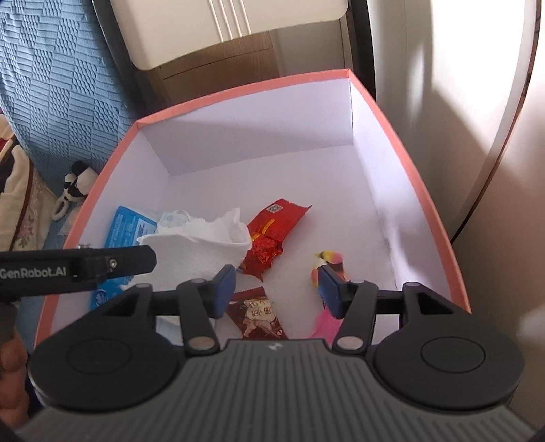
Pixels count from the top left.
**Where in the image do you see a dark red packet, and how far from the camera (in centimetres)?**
(x=259, y=316), 19 centimeters

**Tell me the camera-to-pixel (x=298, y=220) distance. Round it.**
around 26 centimeters

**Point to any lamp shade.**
I can't see the lamp shade here.

